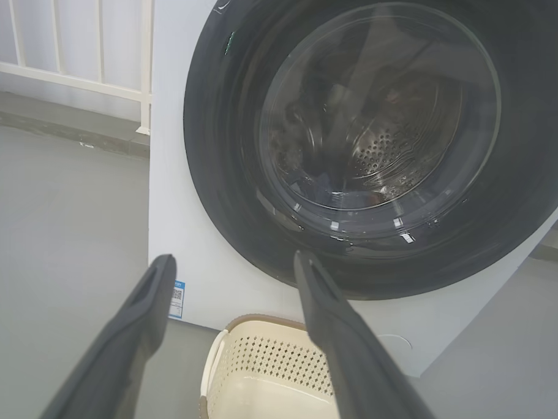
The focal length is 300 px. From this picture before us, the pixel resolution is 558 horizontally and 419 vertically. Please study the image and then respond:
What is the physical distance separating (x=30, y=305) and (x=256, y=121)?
580 mm

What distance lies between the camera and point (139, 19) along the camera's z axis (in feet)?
2.948

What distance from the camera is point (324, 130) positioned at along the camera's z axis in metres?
0.424

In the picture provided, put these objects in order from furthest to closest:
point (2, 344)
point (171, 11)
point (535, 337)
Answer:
point (535, 337) > point (2, 344) > point (171, 11)

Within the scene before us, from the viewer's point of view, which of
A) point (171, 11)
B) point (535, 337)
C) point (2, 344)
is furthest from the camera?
point (535, 337)

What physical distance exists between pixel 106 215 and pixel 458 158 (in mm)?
844

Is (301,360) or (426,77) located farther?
(301,360)

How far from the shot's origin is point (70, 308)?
0.558 metres

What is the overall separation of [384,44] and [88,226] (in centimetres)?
80.0

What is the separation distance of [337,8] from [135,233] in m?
0.707

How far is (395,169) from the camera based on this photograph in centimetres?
44.7

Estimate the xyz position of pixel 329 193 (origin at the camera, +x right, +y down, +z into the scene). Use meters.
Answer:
(0.076, -0.024, 0.466)

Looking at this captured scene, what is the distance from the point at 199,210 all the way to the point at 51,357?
0.375 metres

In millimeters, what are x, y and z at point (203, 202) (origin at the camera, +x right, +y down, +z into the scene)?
(-109, -9, 422)

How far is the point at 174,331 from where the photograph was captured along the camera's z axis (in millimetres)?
585

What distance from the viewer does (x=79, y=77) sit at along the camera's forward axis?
1001 millimetres

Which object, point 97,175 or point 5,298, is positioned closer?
point 5,298

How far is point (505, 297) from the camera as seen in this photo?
0.966 meters

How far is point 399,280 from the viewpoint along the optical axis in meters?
0.452

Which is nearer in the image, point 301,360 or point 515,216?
point 515,216

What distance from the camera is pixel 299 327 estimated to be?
521 millimetres

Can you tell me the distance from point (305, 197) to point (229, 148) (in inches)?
5.47

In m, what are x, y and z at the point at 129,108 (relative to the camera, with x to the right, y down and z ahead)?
(-0.593, -0.403, 1.117)
